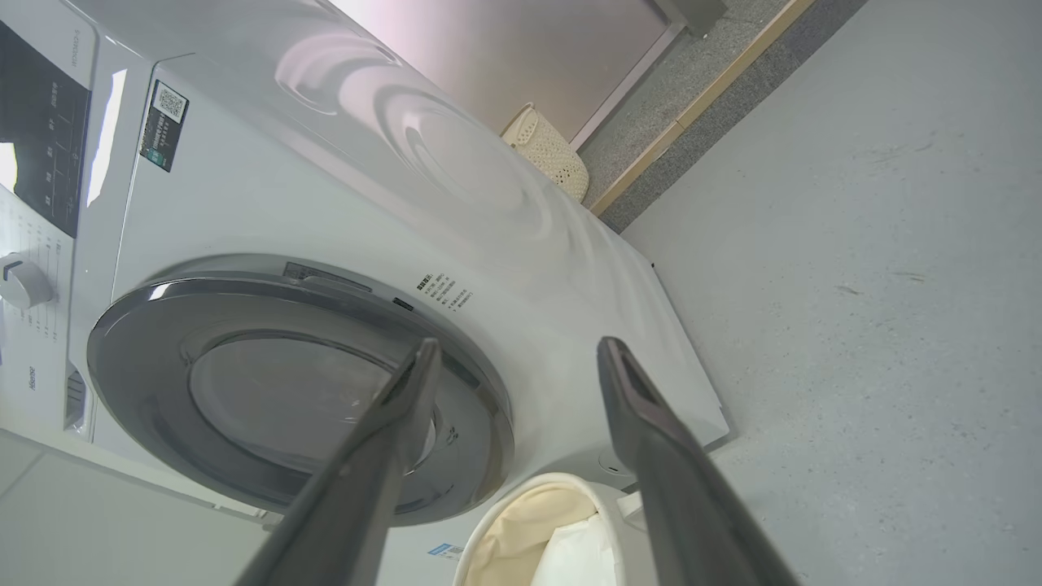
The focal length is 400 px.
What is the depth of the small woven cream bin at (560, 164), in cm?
103.5
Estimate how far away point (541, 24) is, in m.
1.14
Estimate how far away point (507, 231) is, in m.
0.48
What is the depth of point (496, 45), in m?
1.17
